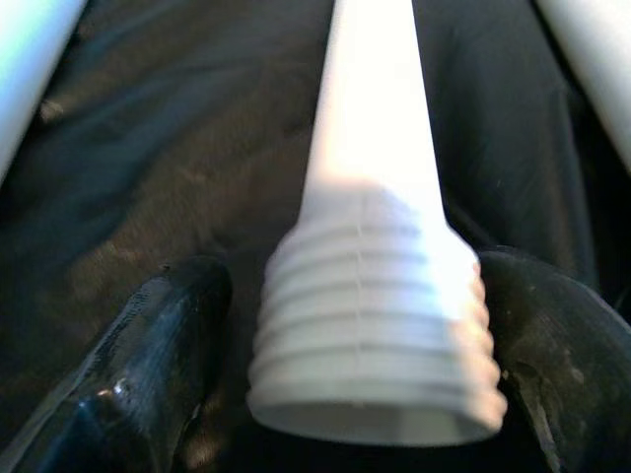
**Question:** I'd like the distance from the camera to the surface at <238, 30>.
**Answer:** 145 millimetres

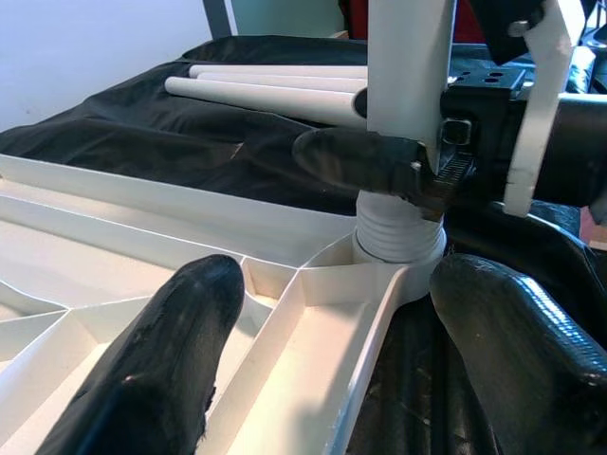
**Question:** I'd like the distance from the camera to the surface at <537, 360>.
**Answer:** 64 millimetres

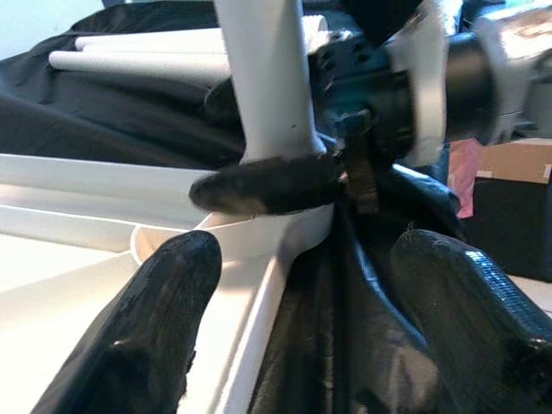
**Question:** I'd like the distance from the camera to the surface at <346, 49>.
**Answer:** 161 millimetres

